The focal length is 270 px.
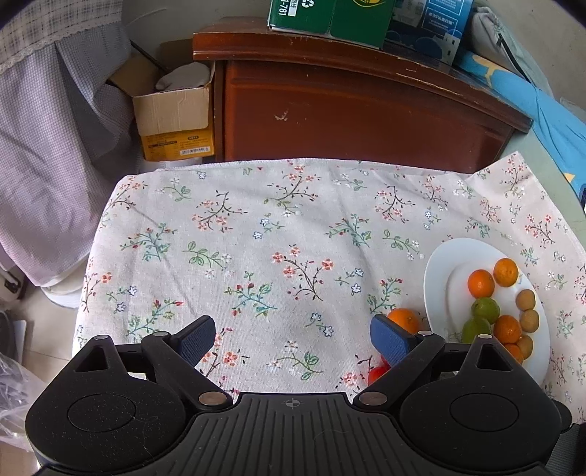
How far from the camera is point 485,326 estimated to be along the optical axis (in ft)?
0.651

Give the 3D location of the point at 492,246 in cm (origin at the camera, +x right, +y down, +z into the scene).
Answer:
(26.1, -0.8, 29.1)

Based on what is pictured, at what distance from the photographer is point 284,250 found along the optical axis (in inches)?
10.18

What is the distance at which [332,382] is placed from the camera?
189 mm

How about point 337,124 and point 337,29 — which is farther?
point 337,124

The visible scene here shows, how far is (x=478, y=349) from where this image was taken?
0.073 meters

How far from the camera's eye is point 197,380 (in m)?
0.068

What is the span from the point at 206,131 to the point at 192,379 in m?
0.437

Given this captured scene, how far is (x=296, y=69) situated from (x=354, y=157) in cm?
14.9

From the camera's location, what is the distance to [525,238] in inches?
12.61

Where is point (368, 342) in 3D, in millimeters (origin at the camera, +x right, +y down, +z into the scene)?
(61, 73, 210)

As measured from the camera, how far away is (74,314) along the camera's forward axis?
478 millimetres

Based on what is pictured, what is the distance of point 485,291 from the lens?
233 millimetres

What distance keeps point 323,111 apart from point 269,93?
65mm

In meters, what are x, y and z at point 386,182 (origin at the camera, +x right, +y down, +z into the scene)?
(0.120, -0.091, 0.331)

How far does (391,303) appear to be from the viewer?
0.238 m

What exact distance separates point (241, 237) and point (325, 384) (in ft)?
0.506

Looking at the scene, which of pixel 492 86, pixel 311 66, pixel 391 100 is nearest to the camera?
pixel 311 66

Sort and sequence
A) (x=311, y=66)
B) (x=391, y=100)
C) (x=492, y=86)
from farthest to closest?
1. (x=492, y=86)
2. (x=391, y=100)
3. (x=311, y=66)

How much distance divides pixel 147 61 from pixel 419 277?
0.686 metres

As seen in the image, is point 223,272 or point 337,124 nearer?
point 223,272

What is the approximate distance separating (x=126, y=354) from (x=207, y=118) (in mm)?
395

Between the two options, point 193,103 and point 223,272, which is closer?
point 223,272
